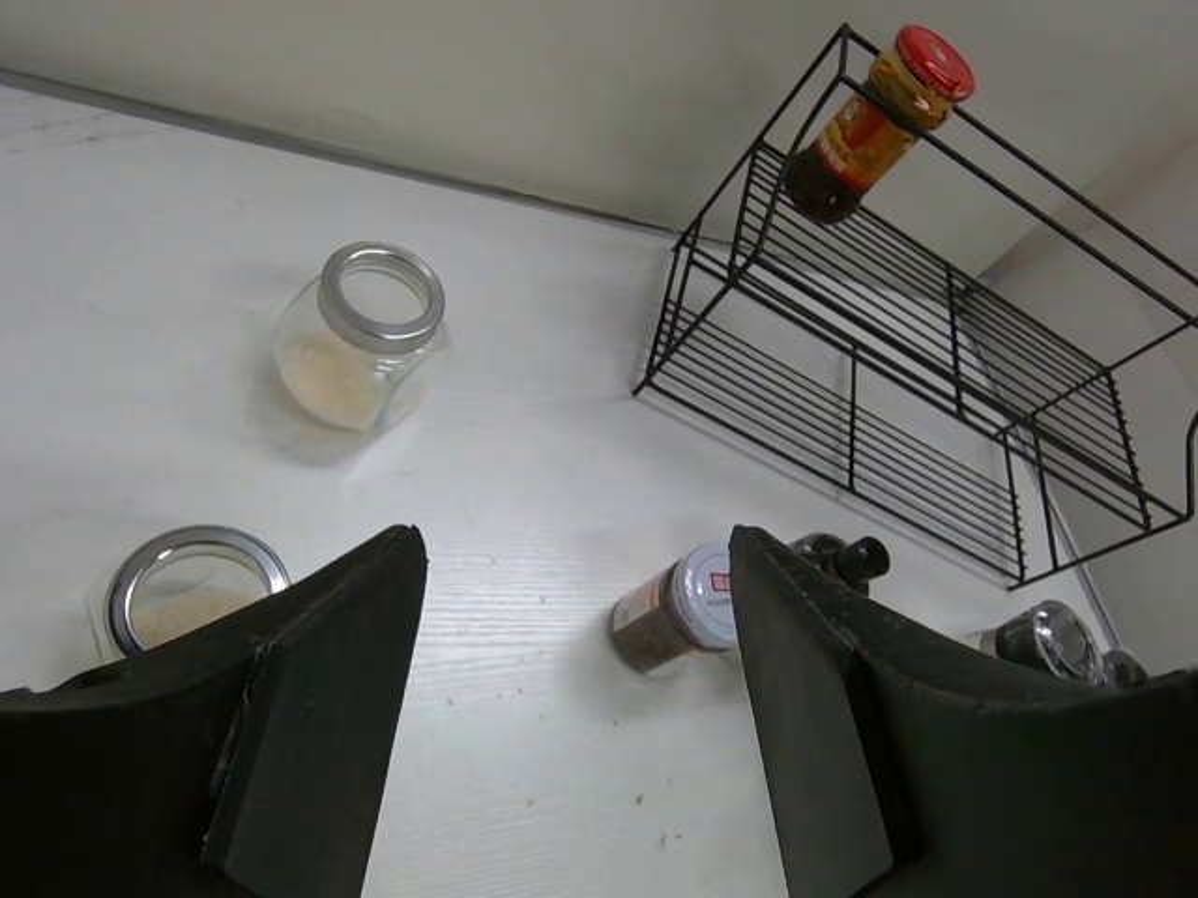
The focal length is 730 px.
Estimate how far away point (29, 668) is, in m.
0.344
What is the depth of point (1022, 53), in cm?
65.0
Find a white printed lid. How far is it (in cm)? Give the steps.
Pixel: (701, 584)
Edge pixels: (697, 548), (707, 648)
Size in pixels = √((707 − 697)² + (648 − 548)²) = 100 px
Actual size ≈ 5.8 cm
Distance = focal length × actual size ÷ size in pixels = 730 × 5.8 ÷ 100 = 42.3 cm
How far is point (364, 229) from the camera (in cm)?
56.0
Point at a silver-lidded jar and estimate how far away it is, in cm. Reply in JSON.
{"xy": [193, 575], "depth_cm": 39.3}
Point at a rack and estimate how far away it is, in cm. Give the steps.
Pixel: (908, 318)
Edge pixels: (717, 190), (1163, 528)
Size in pixels = √((1163 − 717)² + (528 − 190)²) = 560 px
Actual size ≈ 59.6 cm
Distance = focal length × actual size ÷ size in pixels = 730 × 59.6 ÷ 560 = 77.7 cm
